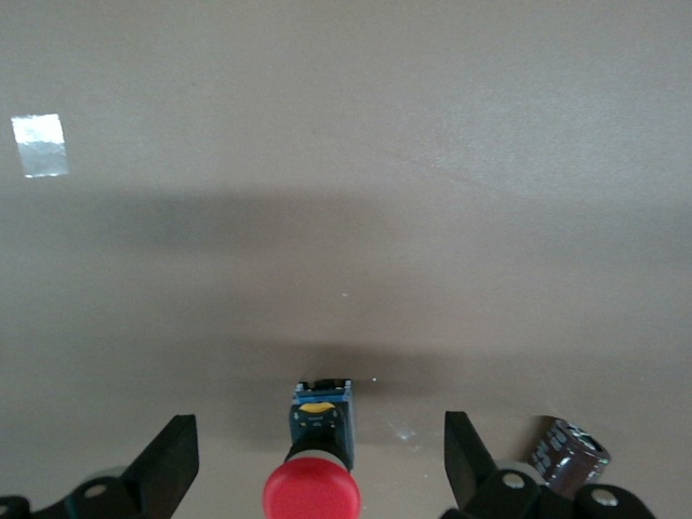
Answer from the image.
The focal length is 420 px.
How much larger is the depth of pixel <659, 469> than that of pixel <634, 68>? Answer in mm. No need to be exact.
Approx. 41 mm.
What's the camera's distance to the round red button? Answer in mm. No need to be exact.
Approx. 157 mm.
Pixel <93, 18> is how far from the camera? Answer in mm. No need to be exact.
Approx. 199 mm.
